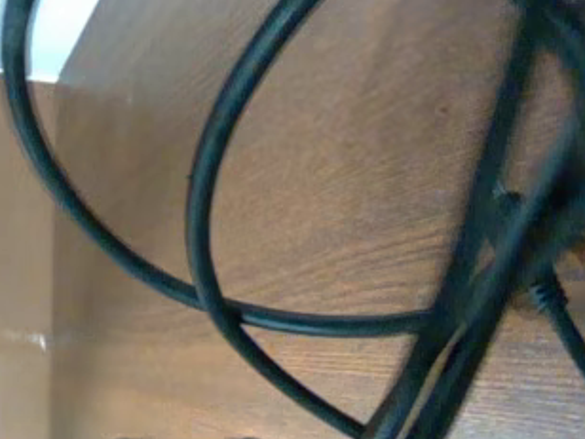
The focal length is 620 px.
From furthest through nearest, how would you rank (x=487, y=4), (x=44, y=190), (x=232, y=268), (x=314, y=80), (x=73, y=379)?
(x=44, y=190)
(x=73, y=379)
(x=232, y=268)
(x=314, y=80)
(x=487, y=4)

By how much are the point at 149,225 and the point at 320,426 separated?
0.292m

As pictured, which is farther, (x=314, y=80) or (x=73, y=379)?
(x=73, y=379)

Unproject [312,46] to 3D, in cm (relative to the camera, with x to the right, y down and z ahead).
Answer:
(0.9, -9.3, 34.6)

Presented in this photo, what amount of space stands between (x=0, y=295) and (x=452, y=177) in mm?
779

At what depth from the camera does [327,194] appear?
1.061 ft

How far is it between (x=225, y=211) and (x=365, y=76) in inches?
5.96

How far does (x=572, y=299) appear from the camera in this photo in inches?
8.29

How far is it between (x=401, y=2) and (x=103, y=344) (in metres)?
0.490

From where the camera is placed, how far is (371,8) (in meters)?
0.306

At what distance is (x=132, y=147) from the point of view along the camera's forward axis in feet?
1.961

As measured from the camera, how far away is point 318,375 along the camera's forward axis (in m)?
0.317

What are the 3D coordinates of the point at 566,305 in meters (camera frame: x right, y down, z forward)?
(0.086, 0.028, 0.211)

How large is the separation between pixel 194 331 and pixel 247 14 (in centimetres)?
22.3

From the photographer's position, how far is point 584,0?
217mm

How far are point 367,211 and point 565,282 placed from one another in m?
0.101

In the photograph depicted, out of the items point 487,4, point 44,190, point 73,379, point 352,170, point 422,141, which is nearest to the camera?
point 487,4

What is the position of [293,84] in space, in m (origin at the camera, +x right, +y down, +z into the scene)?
(-0.001, -0.076, 0.358)

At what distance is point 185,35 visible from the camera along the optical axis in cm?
49.9

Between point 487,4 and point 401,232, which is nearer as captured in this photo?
point 487,4

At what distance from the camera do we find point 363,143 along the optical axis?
302 millimetres

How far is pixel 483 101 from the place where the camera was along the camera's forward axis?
24.7 centimetres

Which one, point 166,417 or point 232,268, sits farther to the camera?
point 166,417
